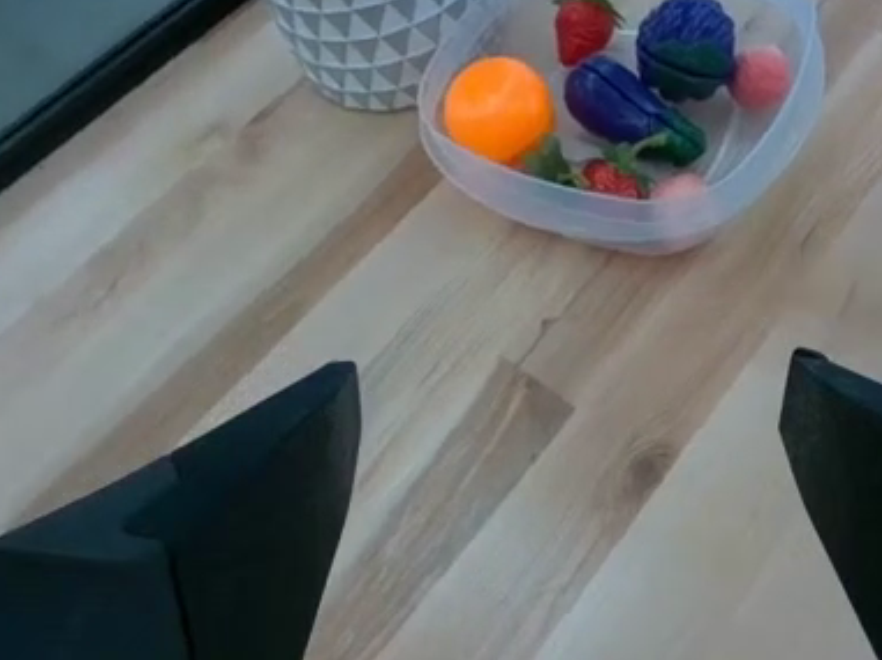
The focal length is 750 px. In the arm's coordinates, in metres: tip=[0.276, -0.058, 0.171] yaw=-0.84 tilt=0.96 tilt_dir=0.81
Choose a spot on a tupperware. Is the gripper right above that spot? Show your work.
Tupperware: pixel (505, 28)
Going straight down, the gripper lands at: (588, 618)
Gap right in the image ≈ -0.022 m
Gap up in the image ≈ 0.283 m
Image right, in the arm's axes = (cos(yaw), sin(yaw)) = (cos(-0.84), sin(-0.84)) = (0.667, -0.745)
Image up, in the arm's axes = (-sin(yaw), cos(yaw)) = (0.745, 0.667)
Move = gap right * image right + gap up * image up = -0.022 * (0.667, -0.745) + 0.283 * (0.745, 0.667) = (0.196, 0.205) m
Target = tip + move = (0.276, -0.058) + (0.196, 0.205) = (0.472, 0.147) m
Distance to move = sqrt(0.196^2 + 0.205^2) = 0.284 m
Lined up (within 0.02 m)? 0.284 >= 0.02, so no
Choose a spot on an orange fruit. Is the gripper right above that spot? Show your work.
Orange fruit: pixel (496, 103)
Going straight down, the gripper lands at: (588, 618)
Gap right in the image ≈ -0.025 m
Gap up in the image ≈ 0.206 m
Image right, in the arm's axes = (cos(yaw), sin(yaw)) = (cos(-0.84), sin(-0.84)) = (0.667, -0.745)
Image up, in the arm's axes = (-sin(yaw), cos(yaw)) = (0.745, 0.667)
Move = gap right * image right + gap up * image up = -0.025 * (0.667, -0.745) + 0.206 * (0.745, 0.667) = (0.137, 0.156) m
Target = tip + move = (0.276, -0.058) + (0.137, 0.156) = (0.413, 0.098) m
Distance to move = sqrt(0.137^2 + 0.156^2) = 0.208 m
Lined up (within 0.02 m)? 0.208 >= 0.02, so no
